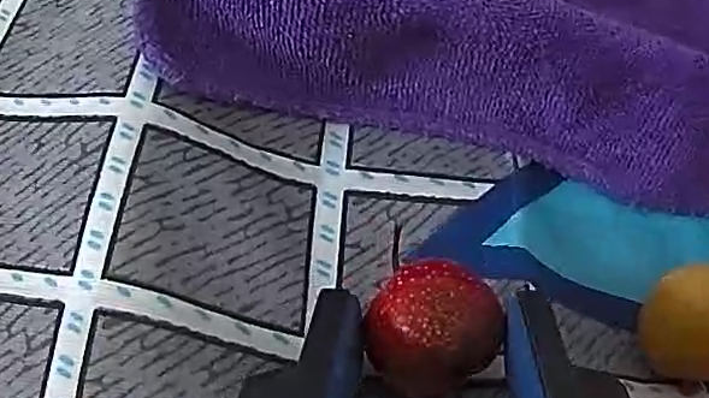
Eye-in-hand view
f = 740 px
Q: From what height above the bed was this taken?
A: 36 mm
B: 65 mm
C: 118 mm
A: C
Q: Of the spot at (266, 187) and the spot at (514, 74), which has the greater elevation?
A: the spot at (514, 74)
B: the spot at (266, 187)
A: A
